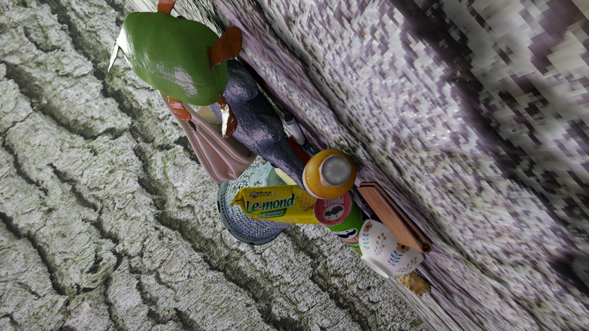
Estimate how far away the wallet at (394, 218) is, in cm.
59.0
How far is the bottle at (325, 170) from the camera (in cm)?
59.0
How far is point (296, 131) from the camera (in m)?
0.735
